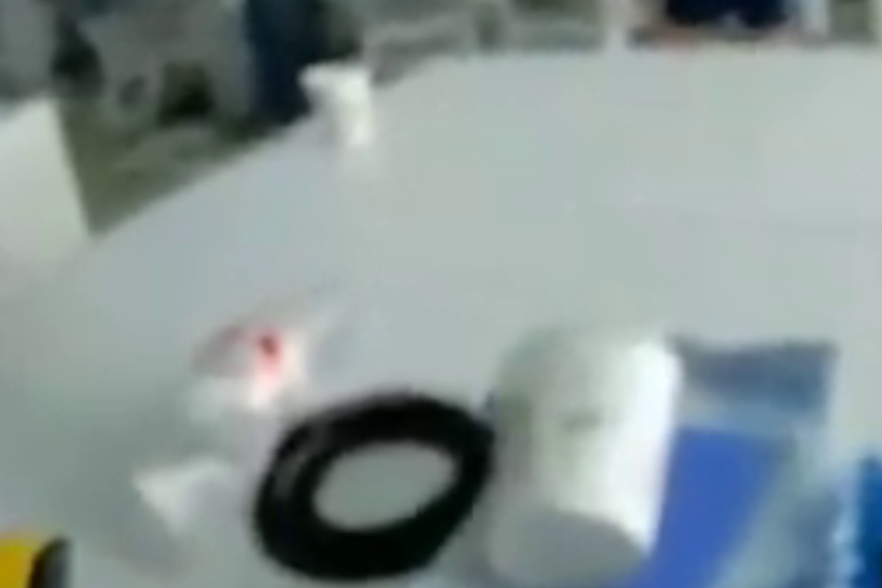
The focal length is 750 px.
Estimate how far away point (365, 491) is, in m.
0.32
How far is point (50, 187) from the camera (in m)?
1.91
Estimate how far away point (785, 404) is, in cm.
30.1
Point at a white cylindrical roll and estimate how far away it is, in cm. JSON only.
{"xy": [582, 400], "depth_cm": 24.1}
